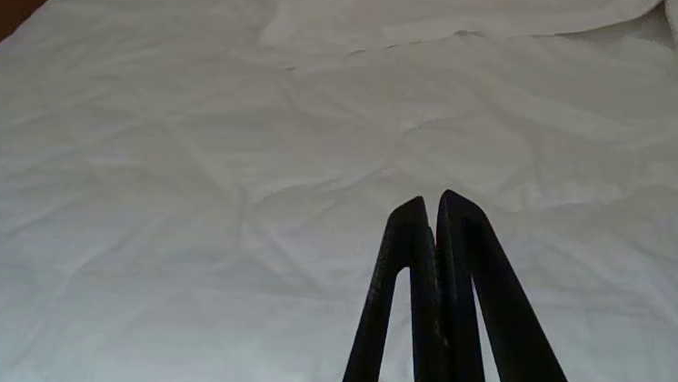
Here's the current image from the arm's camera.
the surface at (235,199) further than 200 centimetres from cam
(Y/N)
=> N.
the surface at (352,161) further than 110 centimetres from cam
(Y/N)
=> N.
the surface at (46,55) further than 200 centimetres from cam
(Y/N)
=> N.
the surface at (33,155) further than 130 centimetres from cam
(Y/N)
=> N.
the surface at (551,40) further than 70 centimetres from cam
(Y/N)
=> Y.
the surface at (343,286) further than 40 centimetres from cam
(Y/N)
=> Y.
